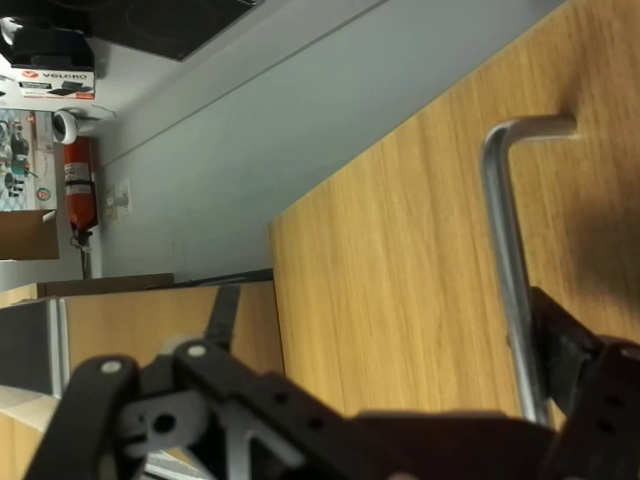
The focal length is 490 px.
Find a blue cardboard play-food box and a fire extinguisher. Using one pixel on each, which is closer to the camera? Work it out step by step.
Blue cardboard play-food box: at (5, 137), depth ~ 136.2 cm
Fire extinguisher: at (82, 209), depth ~ 164.6 cm
Depths: 136.2 < 164.6
Answer: blue cardboard play-food box
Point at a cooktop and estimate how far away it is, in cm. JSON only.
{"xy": [165, 27], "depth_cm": 103.9}
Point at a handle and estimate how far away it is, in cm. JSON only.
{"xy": [511, 269], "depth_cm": 15.1}
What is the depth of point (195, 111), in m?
1.260
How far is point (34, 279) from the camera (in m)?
1.581
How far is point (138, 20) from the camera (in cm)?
100.1
